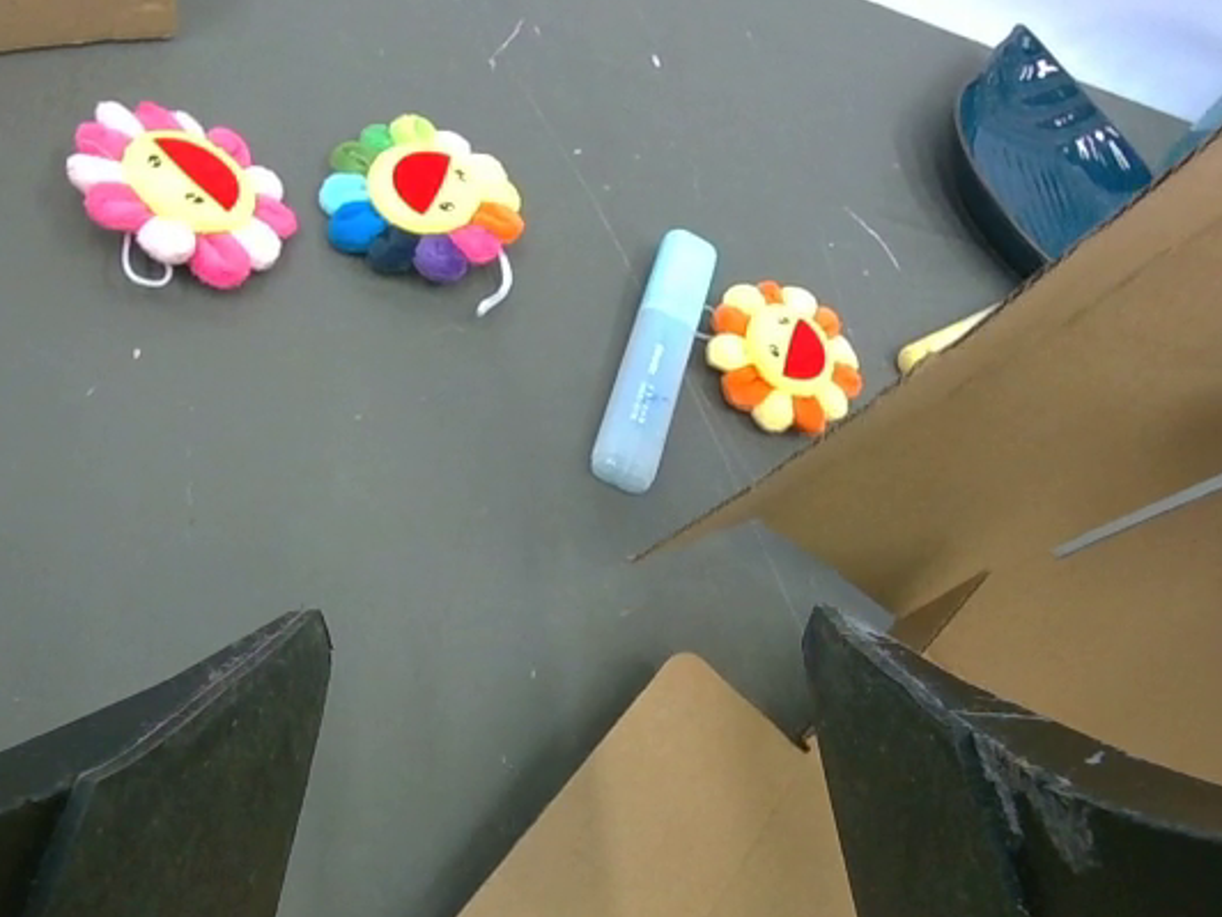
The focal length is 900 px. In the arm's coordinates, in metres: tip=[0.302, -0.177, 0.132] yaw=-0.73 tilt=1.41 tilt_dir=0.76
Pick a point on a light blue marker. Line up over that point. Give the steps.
Light blue marker: pixel (660, 348)
Going straight down, the gripper lands at: (395, 783)
Offset right in the image ≈ 0.077 m
Offset up in the image ≈ 0.158 m
Image right, in the arm's axes = (cos(yaw), sin(yaw)) = (cos(-0.73), sin(-0.73)) = (0.745, -0.667)
Image up, in the arm's axes = (-sin(yaw), cos(yaw)) = (0.667, 0.745)
Move = offset right × image right + offset up × image up = 0.077 × (0.745, -0.667) + 0.158 × (0.667, 0.745) = (0.163, 0.066) m
Target = tip + move = (0.302, -0.177) + (0.163, 0.066) = (0.465, -0.111) m
Length of the move = √(0.163² + 0.066²) = 0.176 m
Lined up to begin with (within 0.02 m)? 0.176 ≥ 0.02, so no
